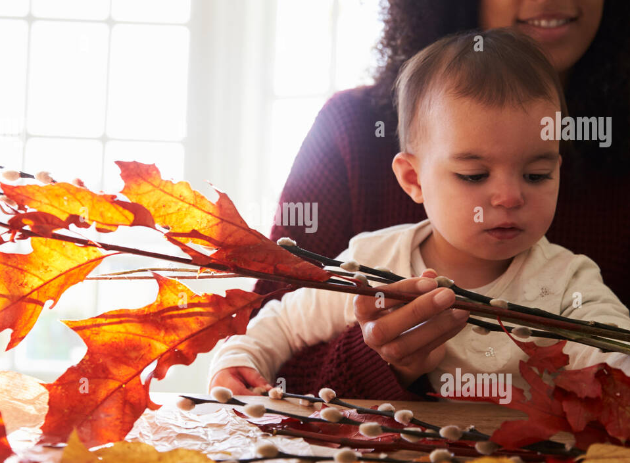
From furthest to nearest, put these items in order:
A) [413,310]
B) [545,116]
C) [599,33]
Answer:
[599,33] → [545,116] → [413,310]

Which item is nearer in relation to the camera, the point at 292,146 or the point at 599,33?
the point at 599,33

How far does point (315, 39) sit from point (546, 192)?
4.03ft

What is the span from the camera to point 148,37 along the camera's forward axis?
1.73m

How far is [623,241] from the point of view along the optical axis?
0.89 metres

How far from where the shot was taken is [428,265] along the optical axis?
0.70 meters

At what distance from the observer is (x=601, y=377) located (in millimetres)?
324

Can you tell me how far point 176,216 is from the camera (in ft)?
1.04

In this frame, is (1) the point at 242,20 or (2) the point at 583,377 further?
(1) the point at 242,20

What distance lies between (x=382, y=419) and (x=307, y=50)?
4.66 ft

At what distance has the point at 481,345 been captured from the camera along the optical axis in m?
0.62

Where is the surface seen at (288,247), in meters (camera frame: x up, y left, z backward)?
(-0.01, 0.01, -0.36)

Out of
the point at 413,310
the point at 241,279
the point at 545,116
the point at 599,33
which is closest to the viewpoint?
the point at 413,310

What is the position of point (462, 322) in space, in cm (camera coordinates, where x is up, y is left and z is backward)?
(-6, -9, -43)

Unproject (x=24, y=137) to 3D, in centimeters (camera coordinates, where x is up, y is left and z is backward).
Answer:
(24, 73, -168)

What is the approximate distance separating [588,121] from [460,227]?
1.34 feet

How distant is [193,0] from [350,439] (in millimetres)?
1589

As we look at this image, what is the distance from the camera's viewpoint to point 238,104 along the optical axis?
1.72 m

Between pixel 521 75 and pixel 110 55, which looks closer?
pixel 521 75

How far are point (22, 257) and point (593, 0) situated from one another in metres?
0.82

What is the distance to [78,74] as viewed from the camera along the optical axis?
5.65 feet

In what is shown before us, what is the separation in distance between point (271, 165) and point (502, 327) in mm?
1379

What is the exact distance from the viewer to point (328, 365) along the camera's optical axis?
63 centimetres
